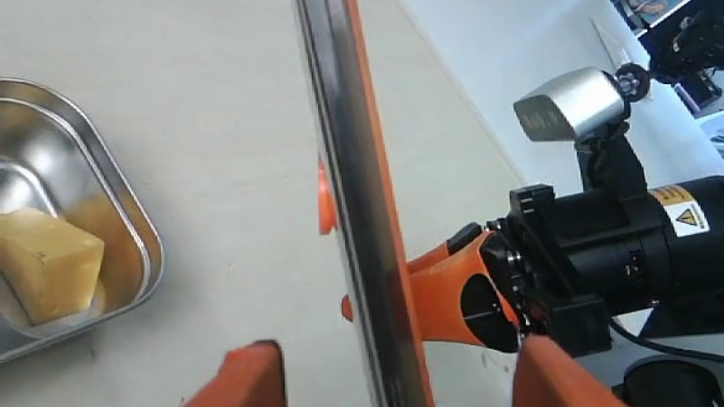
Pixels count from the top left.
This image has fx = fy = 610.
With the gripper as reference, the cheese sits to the left.
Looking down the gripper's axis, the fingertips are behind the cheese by 0.193 metres.
